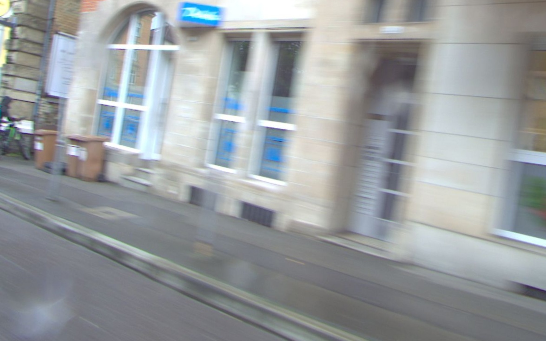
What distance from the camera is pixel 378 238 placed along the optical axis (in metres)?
6.99

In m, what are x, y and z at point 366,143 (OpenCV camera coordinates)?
(1.51, -0.41, 7.23)

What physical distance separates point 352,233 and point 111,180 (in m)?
5.54

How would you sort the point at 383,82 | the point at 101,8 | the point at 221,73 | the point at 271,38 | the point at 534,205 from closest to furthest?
the point at 534,205, the point at 383,82, the point at 271,38, the point at 221,73, the point at 101,8

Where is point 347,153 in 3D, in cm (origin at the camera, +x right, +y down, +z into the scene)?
(109, -24, 663)

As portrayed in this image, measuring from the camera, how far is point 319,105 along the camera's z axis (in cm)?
669

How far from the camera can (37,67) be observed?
45.6ft

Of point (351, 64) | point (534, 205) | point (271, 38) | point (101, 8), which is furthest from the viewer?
point (101, 8)

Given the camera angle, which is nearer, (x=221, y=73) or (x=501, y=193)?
(x=501, y=193)

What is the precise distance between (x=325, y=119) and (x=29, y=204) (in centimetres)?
455

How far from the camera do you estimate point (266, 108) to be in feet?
25.5

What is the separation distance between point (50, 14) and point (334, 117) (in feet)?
36.4

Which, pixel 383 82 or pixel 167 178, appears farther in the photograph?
pixel 167 178

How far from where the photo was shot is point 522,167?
5.08 m

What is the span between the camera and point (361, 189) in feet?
23.8

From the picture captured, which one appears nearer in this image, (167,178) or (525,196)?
(525,196)

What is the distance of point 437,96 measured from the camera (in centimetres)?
551

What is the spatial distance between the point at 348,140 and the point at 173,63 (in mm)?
5099

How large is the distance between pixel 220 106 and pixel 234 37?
123 cm

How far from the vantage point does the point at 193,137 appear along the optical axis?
8.50 m

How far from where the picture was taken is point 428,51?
19.3ft

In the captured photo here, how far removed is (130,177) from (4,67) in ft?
23.0

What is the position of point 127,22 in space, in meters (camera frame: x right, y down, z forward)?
(-3.31, -3.27, 10.69)
